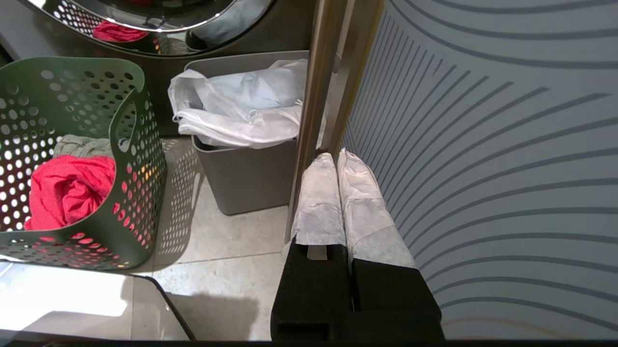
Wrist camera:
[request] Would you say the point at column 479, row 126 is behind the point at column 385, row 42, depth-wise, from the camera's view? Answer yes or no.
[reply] no
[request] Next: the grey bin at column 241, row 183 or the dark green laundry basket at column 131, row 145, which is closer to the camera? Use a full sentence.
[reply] Comparing the grey bin at column 241, row 183 with the dark green laundry basket at column 131, row 145, the nearer to the camera is the dark green laundry basket.
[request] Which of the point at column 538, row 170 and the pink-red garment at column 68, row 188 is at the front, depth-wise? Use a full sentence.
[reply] In the comparison between the point at column 538, row 170 and the pink-red garment at column 68, row 188, the closer to the camera is the point at column 538, row 170.
